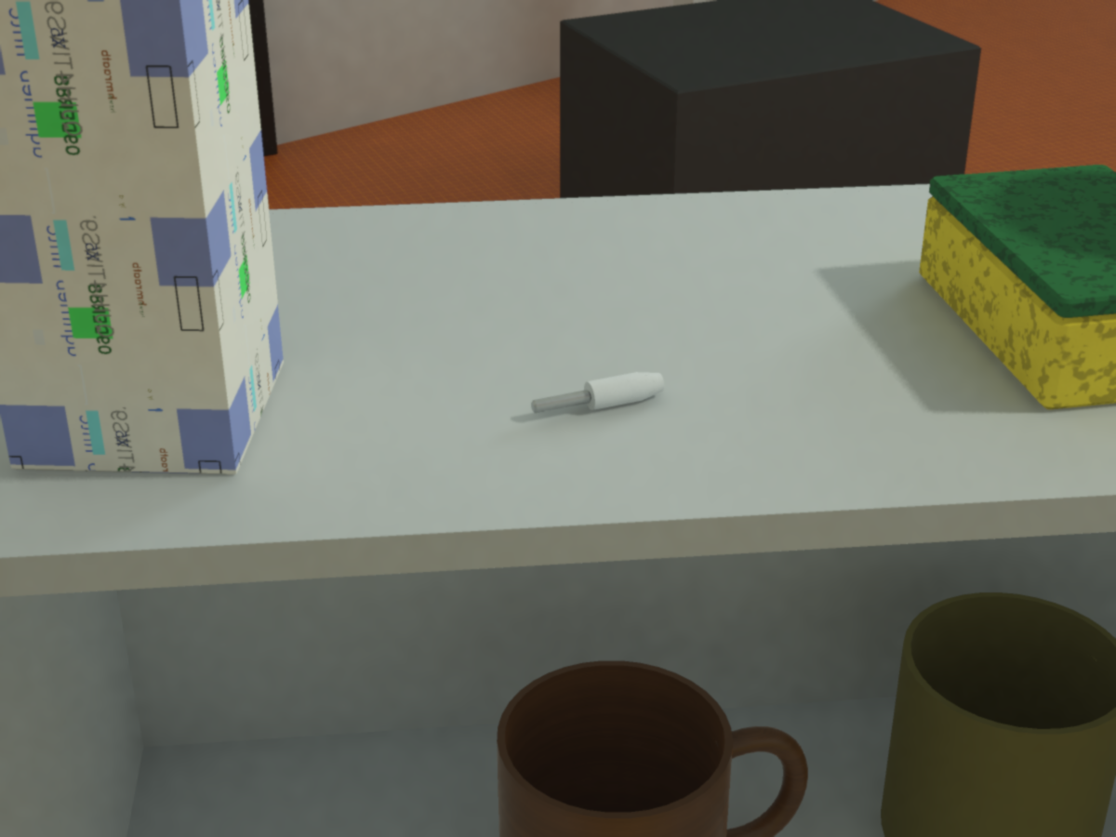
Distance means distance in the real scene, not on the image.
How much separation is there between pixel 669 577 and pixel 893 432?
260mm

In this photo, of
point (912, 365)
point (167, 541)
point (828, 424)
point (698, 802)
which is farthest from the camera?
point (698, 802)

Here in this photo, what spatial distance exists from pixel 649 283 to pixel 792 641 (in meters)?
0.248

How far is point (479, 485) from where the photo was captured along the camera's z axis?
0.435m

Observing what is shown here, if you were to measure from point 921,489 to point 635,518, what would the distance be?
0.080 meters

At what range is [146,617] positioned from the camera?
2.260 feet

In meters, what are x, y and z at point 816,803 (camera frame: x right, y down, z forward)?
(0.113, 0.168, 0.692)

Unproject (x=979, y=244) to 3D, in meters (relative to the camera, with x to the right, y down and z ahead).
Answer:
(0.134, -0.055, 0.503)

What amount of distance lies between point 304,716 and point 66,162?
1.265 ft

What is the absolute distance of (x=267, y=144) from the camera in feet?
12.964

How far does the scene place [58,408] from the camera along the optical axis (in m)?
0.431

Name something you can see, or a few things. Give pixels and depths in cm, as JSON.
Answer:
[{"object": "sponge", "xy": [1032, 273], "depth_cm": 46.8}]

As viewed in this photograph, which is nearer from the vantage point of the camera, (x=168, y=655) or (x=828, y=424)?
(x=828, y=424)

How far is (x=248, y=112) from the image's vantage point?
0.444 m

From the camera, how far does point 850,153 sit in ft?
9.965

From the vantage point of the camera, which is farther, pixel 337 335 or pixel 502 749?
pixel 502 749

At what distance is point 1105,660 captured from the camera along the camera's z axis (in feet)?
2.130

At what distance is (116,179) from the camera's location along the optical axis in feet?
1.302
